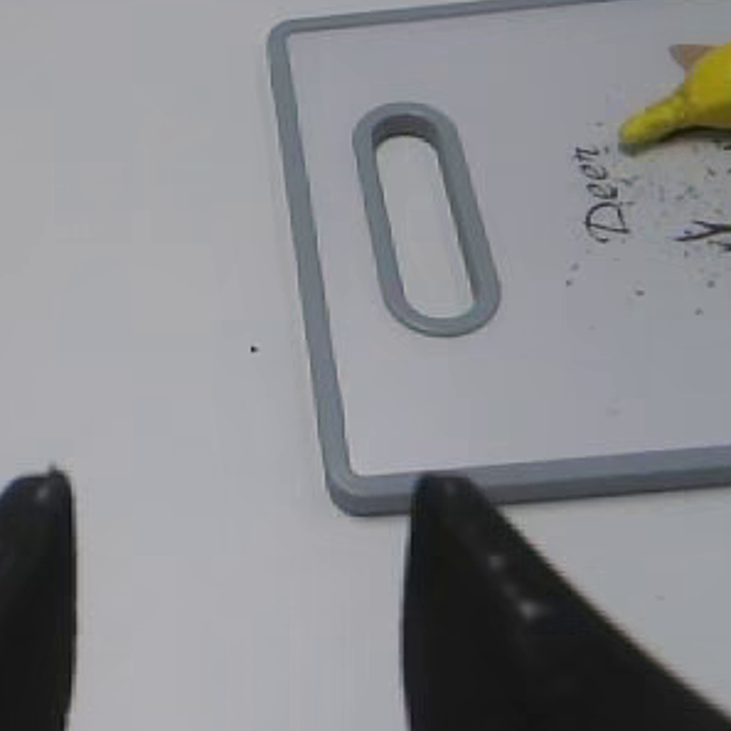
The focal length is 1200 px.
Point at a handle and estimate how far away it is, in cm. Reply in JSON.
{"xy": [385, 121], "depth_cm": 47.5}
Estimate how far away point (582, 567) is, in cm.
35.6
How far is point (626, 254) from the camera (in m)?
0.42
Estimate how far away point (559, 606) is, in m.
0.09
